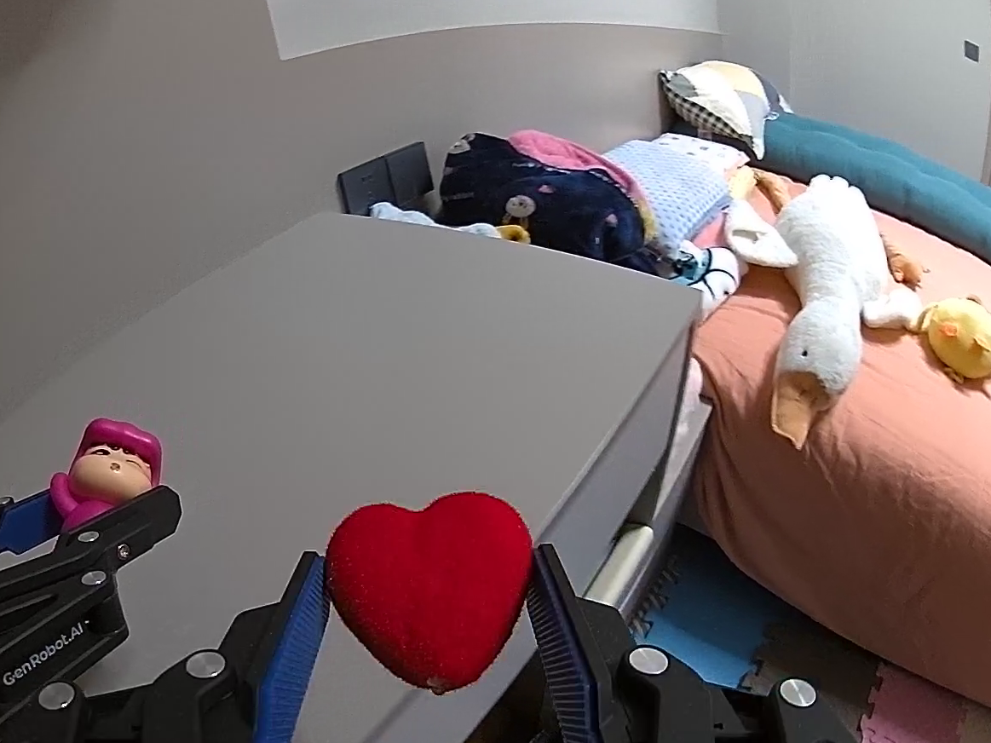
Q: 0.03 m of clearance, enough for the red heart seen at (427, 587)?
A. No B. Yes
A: A
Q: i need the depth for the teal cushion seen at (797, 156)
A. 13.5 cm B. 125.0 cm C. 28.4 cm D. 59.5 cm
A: B
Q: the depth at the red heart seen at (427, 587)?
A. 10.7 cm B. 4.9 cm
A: A
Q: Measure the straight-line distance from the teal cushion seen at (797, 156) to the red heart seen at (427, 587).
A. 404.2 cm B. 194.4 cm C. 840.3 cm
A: B
